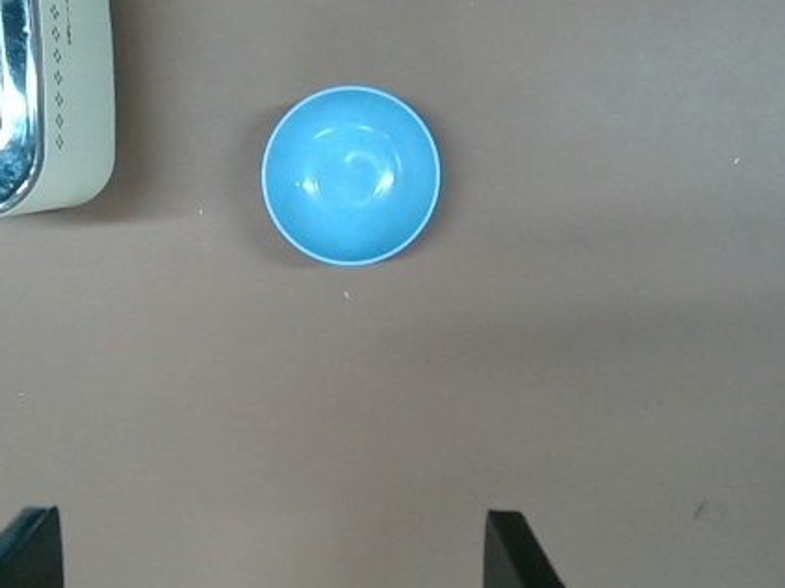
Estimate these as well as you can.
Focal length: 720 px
Lateral alignment with the blue bowl at (351, 162): which direction should the gripper move?
Answer: right
Considering only up and down in the image, which one takes the gripper away from the blue bowl at (351, 162)?
Answer: down
